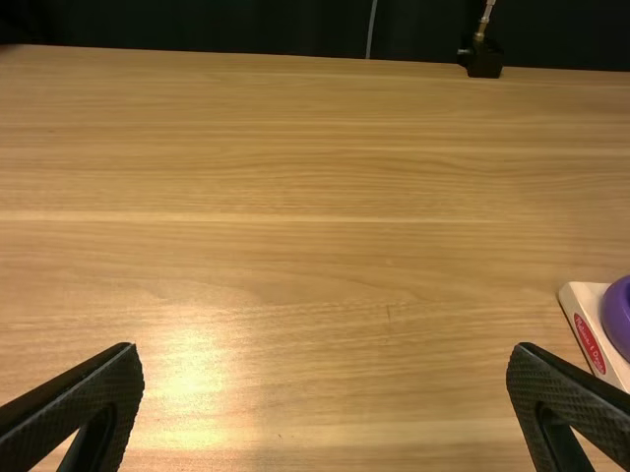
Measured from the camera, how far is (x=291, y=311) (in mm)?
246

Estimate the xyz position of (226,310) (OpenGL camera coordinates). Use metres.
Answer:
(-0.058, -0.048, -0.244)

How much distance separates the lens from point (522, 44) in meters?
0.580

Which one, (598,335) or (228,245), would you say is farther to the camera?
(228,245)

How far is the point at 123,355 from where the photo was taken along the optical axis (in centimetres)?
7.5

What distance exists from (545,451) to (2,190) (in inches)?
15.54

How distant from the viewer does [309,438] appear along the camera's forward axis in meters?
0.192

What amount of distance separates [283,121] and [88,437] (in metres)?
0.390

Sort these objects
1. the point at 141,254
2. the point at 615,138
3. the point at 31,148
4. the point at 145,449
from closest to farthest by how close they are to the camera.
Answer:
the point at 145,449 < the point at 141,254 < the point at 31,148 < the point at 615,138

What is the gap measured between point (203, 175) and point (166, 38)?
1.128 ft

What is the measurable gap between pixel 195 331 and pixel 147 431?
2.29 inches

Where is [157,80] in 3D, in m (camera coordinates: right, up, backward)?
(-0.201, 0.193, -0.479)

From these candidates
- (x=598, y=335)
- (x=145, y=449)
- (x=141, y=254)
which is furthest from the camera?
(x=141, y=254)

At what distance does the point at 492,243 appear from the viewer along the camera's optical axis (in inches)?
11.89

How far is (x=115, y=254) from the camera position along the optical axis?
27.2 cm

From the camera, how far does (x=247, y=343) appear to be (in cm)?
22.8

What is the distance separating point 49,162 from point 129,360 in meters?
0.348

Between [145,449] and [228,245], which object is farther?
[228,245]

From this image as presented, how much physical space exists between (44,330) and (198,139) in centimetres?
22.5

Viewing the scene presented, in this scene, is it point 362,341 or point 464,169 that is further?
point 464,169

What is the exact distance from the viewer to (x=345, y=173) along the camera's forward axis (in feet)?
1.174

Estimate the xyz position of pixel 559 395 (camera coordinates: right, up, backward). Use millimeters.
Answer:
(41, -28, -65)

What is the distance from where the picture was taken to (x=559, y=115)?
474 mm
